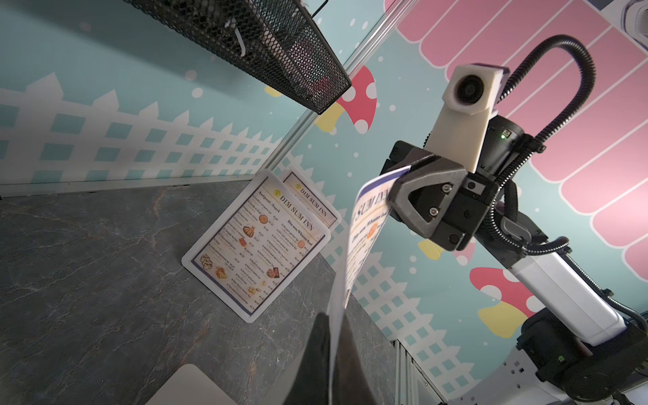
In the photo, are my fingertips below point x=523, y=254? Yes.
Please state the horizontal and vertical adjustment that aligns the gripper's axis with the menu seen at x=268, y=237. The gripper should go 10.4 cm to the left and 15.5 cm down.
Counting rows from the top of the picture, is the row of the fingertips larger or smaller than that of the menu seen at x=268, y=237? The row number is larger for the fingertips.
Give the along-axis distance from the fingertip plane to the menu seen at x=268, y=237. Approx. 26.9 cm.
